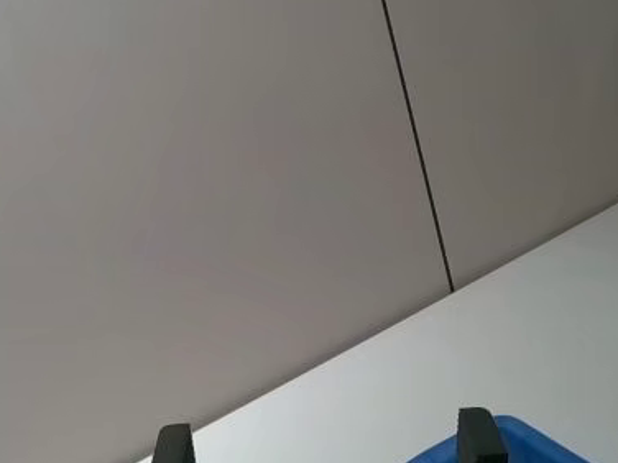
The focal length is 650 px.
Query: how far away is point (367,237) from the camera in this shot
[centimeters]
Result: 59.5 centimeters.
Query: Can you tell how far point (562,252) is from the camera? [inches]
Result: 26.3 inches.
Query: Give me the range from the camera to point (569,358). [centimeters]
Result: 50.6 centimeters.
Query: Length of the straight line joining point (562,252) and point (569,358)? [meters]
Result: 0.189 meters.
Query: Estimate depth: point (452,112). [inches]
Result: 24.2 inches.
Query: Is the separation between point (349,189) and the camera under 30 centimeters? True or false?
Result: False.
